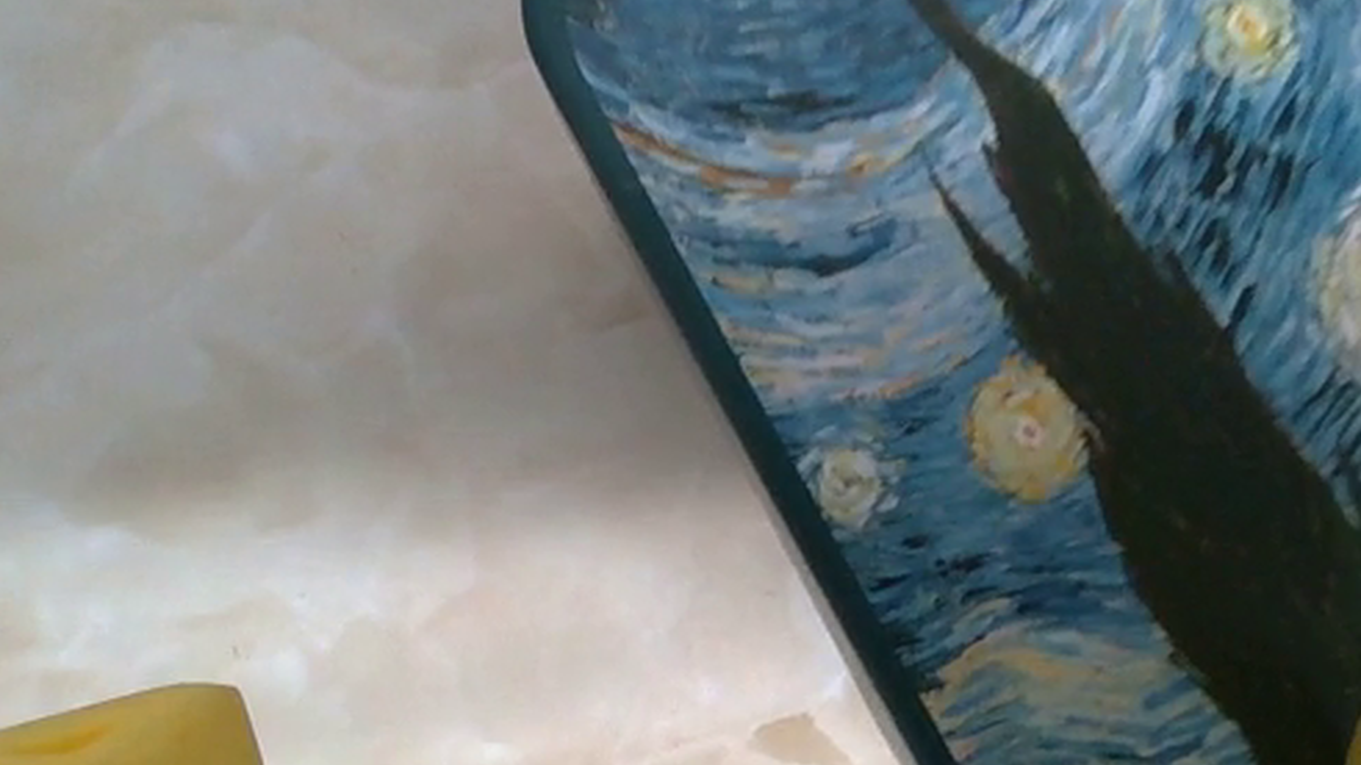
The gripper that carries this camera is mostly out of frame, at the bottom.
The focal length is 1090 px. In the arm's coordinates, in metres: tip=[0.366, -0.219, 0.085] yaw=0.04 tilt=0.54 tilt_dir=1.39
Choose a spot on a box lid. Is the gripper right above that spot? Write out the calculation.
Box lid: at (1232, 236)
Going straight down, the gripper lands at: (738, 613)
Error right in the picture ≈ 0.036 m
Error up in the picture ≈ 0.045 m
Picture right, in the arm's axes = (cos(yaw), sin(yaw)) = (cos(0.04), sin(0.04)) = (0.999, 0.040)
Picture up, in the arm's axes = (-sin(yaw), cos(yaw)) = (-0.040, 0.999)
Move = error right × picture right + error up × picture up = 0.036 × (0.999, 0.040) + 0.045 × (-0.040, 0.999) = (0.034, 0.046) m
Goal = tip + move = (0.366, -0.219) + (0.034, 0.046) = (0.400, -0.173) m
Length of the move = √(0.034² + 0.046²) = 0.057 m
Lined up (within 0.02 m)? 0.057 ≥ 0.02, so no
